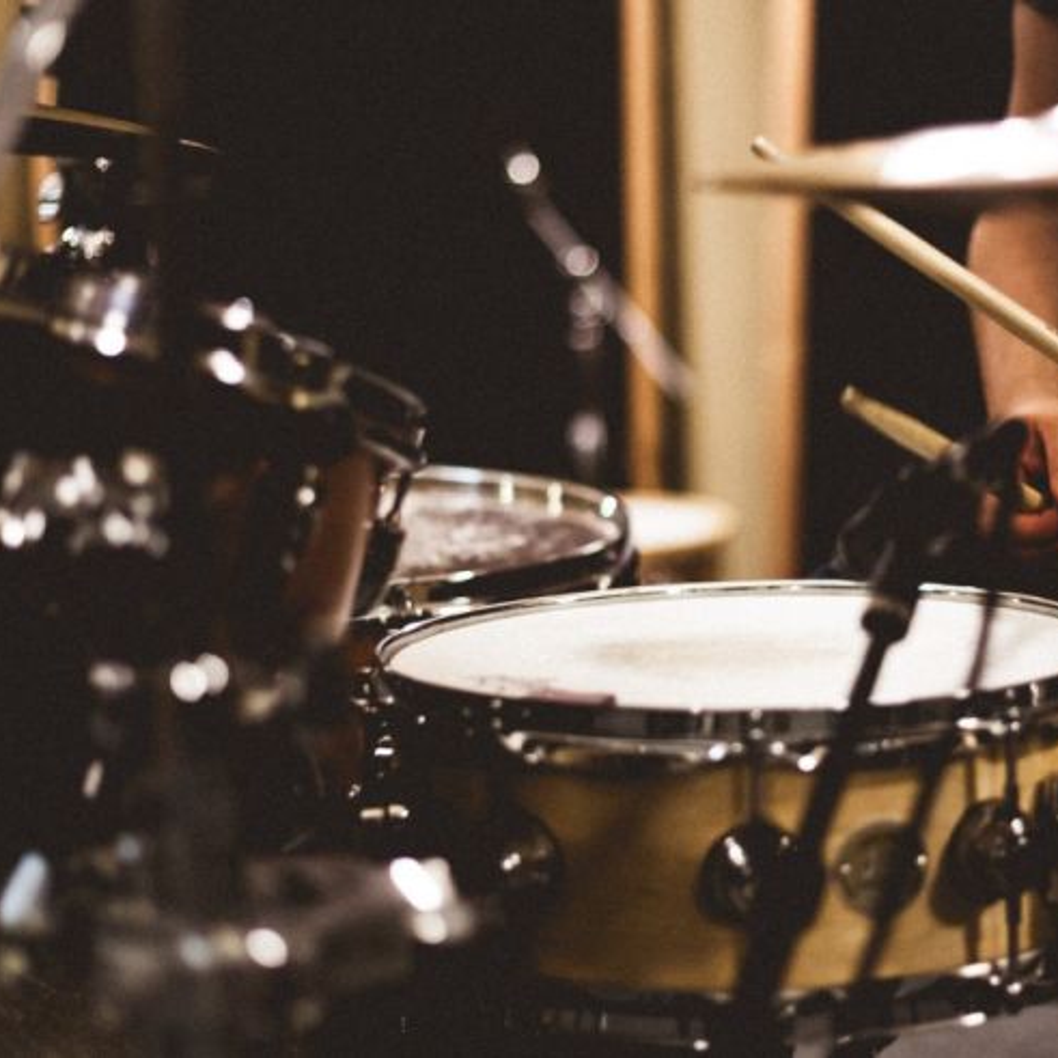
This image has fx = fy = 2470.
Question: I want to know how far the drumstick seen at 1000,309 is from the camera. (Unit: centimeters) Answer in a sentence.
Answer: That's 133.9 cm.

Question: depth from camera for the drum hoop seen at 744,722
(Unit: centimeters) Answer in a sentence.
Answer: It's 116.4 cm away.

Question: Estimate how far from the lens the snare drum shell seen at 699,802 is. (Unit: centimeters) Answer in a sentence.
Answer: It's 117.3 cm away.

